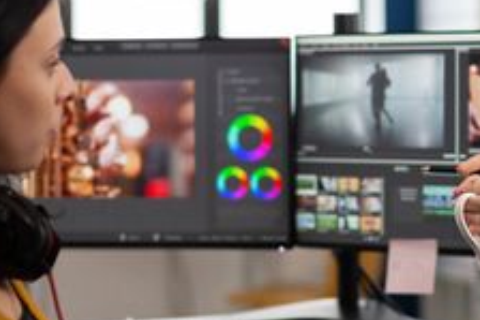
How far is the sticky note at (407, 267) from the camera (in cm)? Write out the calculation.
Edges: (410, 239), (410, 295)
True span ≈ 8.5 cm
Apparent span = 295 - 239 = 56 px
Focal length ≈ 1450 px
Depth = focal length · true span / apparent span = 1450 · 8.5 / 56 = 220.1 cm
